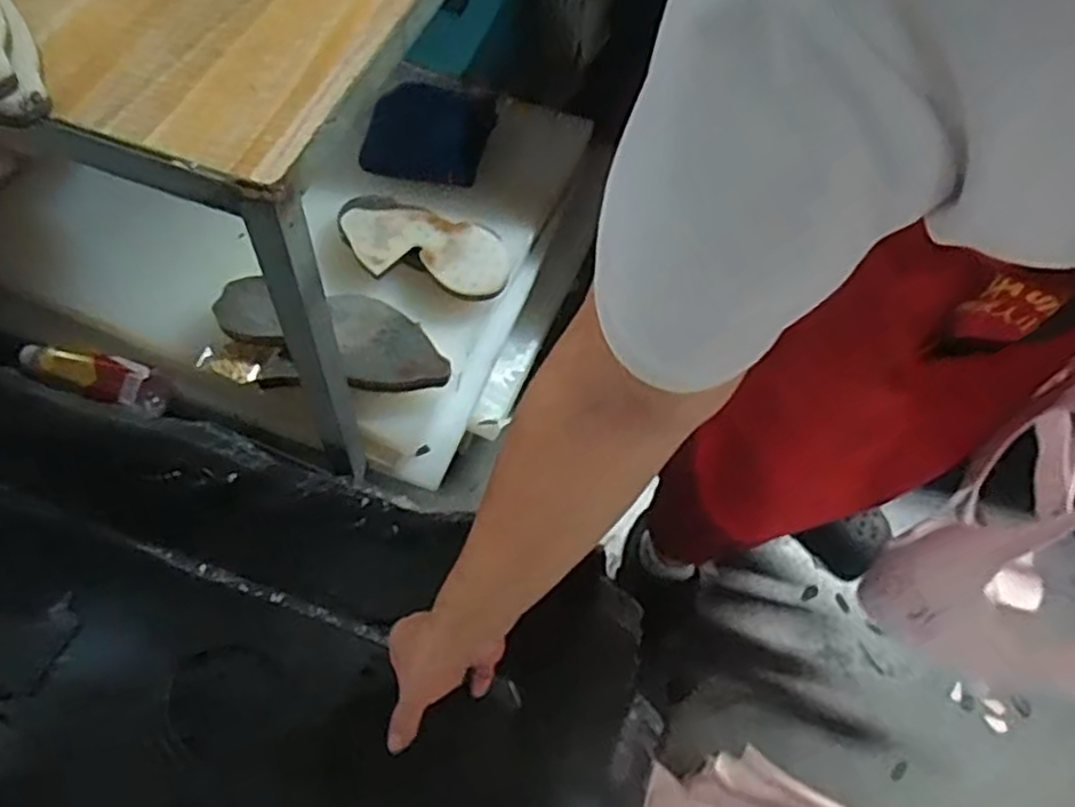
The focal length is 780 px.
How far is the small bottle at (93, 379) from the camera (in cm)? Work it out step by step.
Opposite edges: (17, 356), (168, 393)
Real span ≈ 17.9 cm
Span in the image = √((168 − 17)² + (393 − 356)²) = 155 px
Depth = focal length × real span / span in the image = 780 × 17.9 / 155 = 90.1 cm
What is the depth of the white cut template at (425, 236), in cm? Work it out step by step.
Opposite edges: (338, 227), (511, 268)
Real span ≈ 21.9 cm
Span in the image = √((511 − 338)² + (268 − 227)²) = 178 px
Depth = focal length × real span / span in the image = 780 × 21.9 / 178 = 96.0 cm
